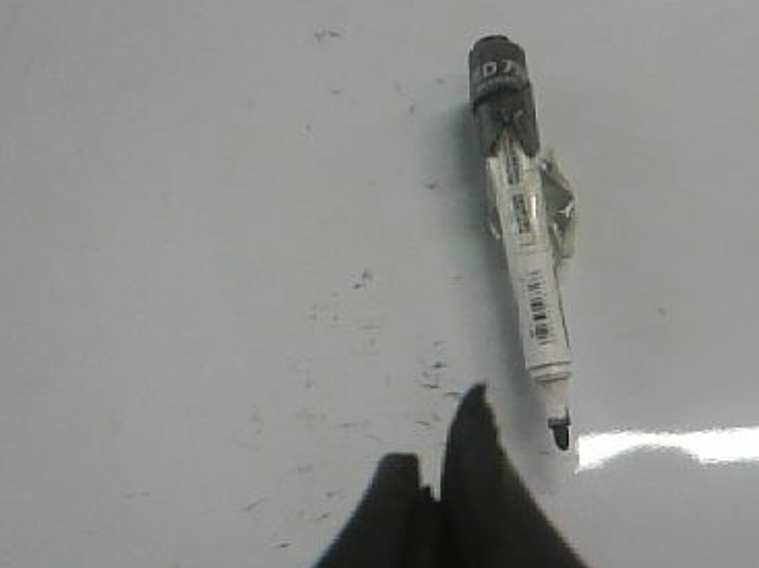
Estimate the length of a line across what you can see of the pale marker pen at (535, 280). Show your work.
Physical span ≈ 13.6 cm
Opposite edges: (493, 35), (565, 448)
Span in the image = √((565 - 493)² + (448 - 35)²) = 419 px
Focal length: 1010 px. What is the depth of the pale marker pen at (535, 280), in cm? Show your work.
Depth = focal length · physical span / span in the image = 1010 · 13.6 / 419 = 32.8 cm
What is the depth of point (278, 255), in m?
0.35
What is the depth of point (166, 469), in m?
0.34
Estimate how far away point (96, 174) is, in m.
0.36
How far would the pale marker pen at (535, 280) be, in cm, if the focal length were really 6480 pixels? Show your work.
Depth = focal length · physical span / span in the image = 6480 · 13.6 / 419 = 210.3 cm
